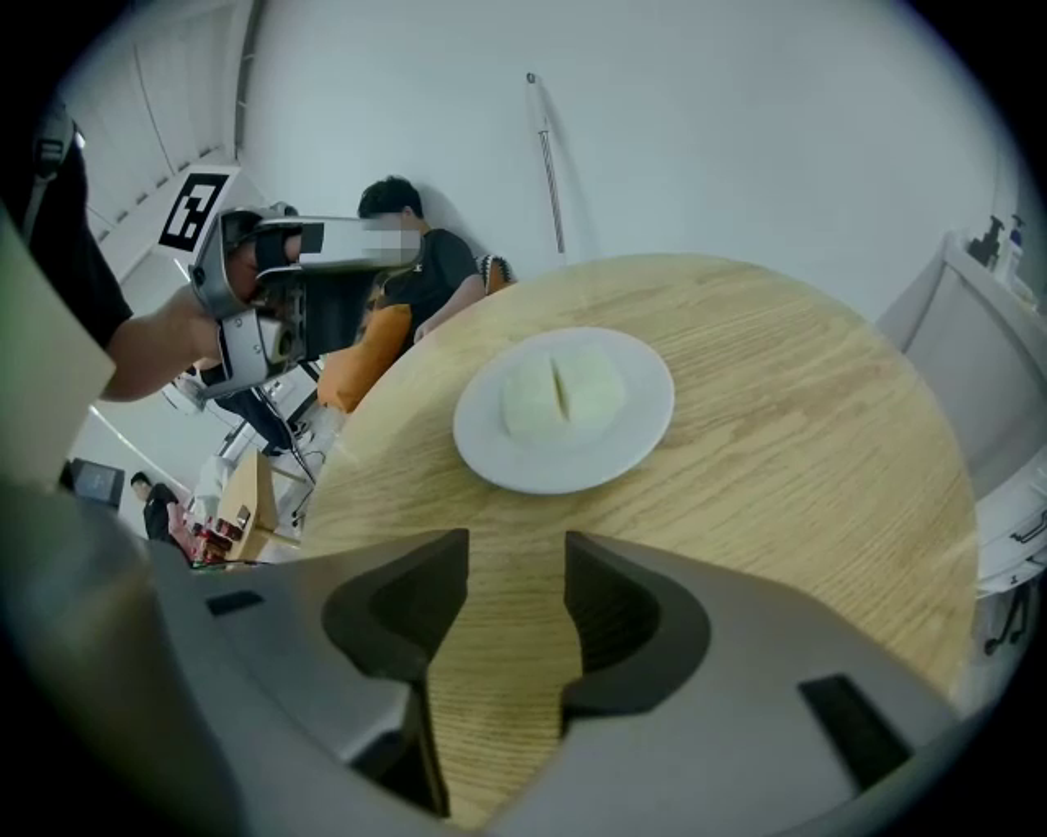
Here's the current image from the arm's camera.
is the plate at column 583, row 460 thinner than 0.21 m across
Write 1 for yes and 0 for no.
1
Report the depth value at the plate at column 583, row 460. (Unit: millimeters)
136 mm.
